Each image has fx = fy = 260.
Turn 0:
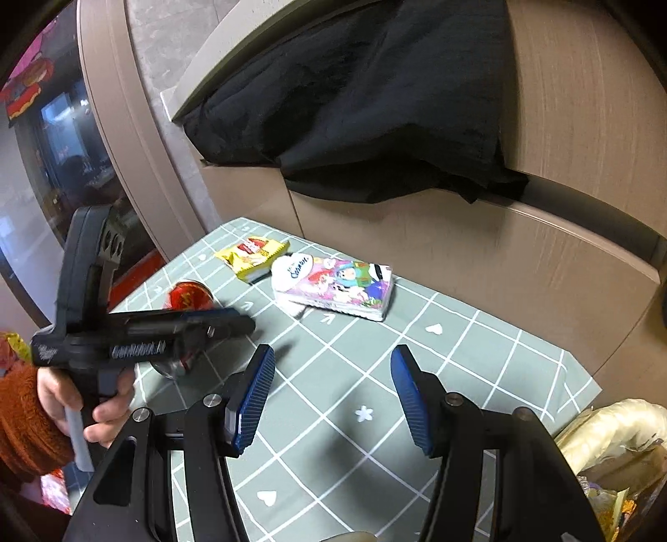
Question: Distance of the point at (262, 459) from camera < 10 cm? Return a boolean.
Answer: false

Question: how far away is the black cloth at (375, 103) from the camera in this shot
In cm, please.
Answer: Around 13.8 cm.

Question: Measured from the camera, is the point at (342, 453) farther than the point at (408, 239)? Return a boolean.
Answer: false

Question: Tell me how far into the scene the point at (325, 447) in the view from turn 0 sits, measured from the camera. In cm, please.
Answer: The depth is 16.1 cm.

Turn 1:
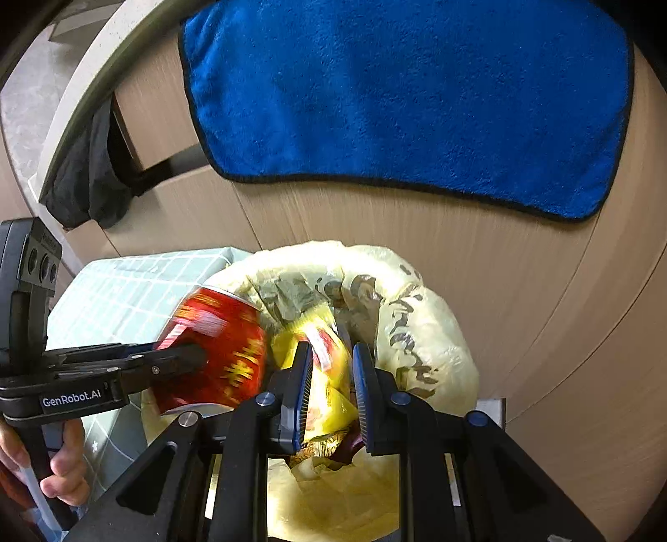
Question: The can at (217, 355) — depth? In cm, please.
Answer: Its depth is about 15.9 cm.

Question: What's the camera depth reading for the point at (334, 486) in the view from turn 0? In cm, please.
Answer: Roughly 13.6 cm from the viewpoint.

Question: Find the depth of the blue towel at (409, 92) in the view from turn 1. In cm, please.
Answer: Approximately 12.8 cm.

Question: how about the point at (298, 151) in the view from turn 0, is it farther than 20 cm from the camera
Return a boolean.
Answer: true

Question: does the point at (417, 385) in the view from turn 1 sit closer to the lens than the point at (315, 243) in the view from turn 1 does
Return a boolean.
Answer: true

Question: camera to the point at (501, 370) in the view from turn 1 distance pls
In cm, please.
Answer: That's 34.6 cm.

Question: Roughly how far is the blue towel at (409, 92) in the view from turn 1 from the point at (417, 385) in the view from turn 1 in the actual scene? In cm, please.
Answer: About 17.7 cm, straight-line.

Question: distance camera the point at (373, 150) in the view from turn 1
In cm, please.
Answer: 16.8 cm, roughly.

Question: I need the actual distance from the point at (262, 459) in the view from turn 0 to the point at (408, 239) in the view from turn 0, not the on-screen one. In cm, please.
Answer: Best guess: 23.7 cm.

